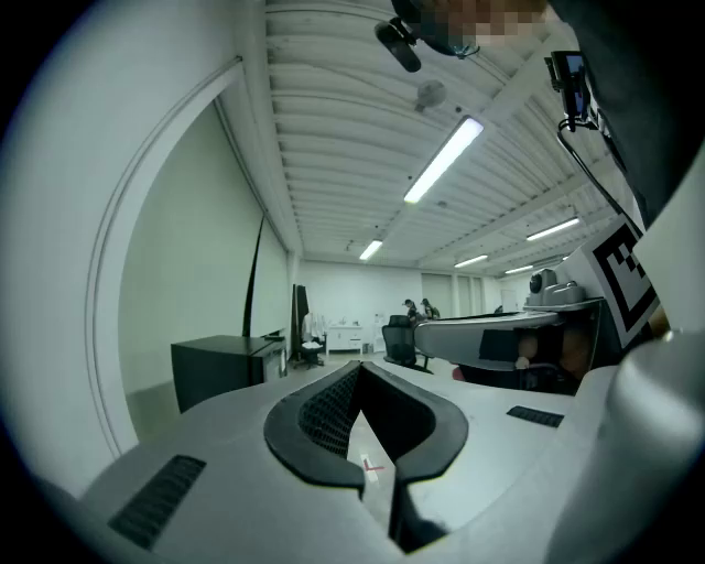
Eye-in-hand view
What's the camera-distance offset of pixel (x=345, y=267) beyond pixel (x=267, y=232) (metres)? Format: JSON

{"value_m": 2.70}

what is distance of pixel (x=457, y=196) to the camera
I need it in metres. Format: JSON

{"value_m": 2.43}

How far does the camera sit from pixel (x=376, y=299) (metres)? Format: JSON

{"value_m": 5.24}

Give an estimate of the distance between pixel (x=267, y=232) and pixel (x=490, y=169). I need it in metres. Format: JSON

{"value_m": 3.60}

